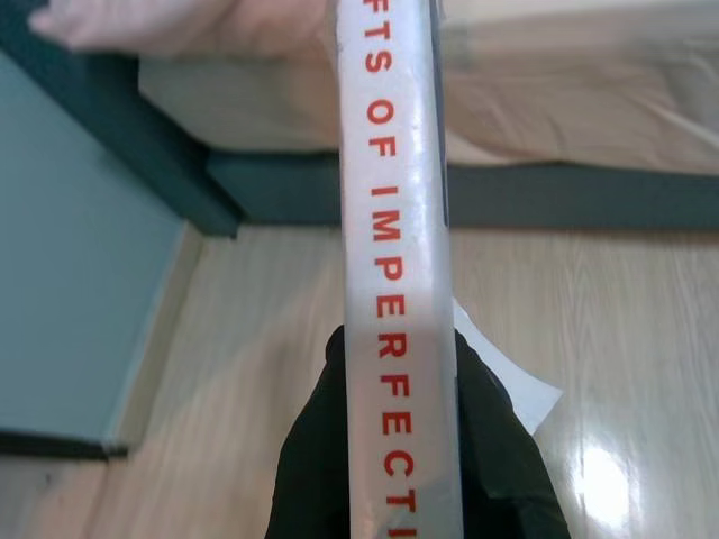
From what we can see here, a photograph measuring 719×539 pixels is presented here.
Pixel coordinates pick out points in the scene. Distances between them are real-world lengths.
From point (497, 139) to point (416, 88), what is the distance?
55.1cm

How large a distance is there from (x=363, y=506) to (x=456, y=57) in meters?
0.52

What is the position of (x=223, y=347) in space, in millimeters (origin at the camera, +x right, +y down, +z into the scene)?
(-273, 148, 878)

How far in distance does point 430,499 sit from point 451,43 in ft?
1.69

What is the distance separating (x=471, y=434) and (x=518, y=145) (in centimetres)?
57.1

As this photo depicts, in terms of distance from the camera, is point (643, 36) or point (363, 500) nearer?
point (363, 500)

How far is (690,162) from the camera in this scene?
549mm

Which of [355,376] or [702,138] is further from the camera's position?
[702,138]

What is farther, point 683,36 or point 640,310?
point 640,310

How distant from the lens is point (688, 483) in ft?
2.02

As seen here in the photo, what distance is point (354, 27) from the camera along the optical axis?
73 mm

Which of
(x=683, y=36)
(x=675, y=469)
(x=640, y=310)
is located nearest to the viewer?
(x=683, y=36)

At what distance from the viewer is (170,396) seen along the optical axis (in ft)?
2.77

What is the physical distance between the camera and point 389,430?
0.06 meters

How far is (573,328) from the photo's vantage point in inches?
28.82

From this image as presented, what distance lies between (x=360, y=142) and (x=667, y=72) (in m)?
0.53

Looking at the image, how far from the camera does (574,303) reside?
2.456 ft

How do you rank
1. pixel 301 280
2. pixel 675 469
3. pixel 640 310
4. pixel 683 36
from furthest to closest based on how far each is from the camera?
1. pixel 301 280
2. pixel 640 310
3. pixel 675 469
4. pixel 683 36

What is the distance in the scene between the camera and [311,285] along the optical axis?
2.920 feet

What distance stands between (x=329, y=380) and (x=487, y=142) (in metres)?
0.56

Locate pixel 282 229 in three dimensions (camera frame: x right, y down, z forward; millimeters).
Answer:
(-174, -88, 970)

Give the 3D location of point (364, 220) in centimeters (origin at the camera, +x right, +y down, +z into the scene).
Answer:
(0.0, -0.8, 7.0)

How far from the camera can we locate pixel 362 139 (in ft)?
0.23
